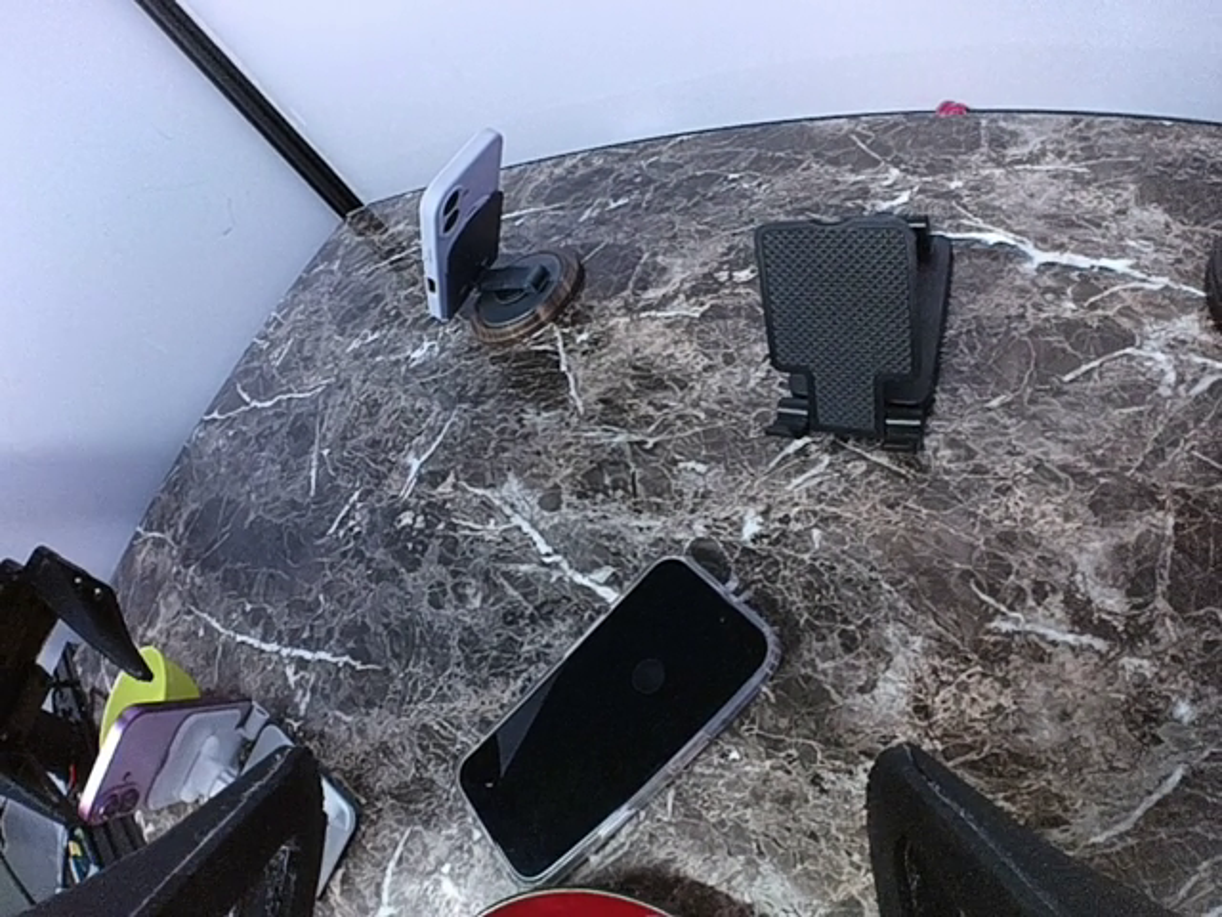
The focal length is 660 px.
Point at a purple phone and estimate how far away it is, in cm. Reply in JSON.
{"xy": [155, 759], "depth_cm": 25.5}
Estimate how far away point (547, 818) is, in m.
0.242
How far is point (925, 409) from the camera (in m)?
0.264
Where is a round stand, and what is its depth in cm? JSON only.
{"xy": [506, 316], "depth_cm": 44.7}
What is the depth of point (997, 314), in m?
0.272
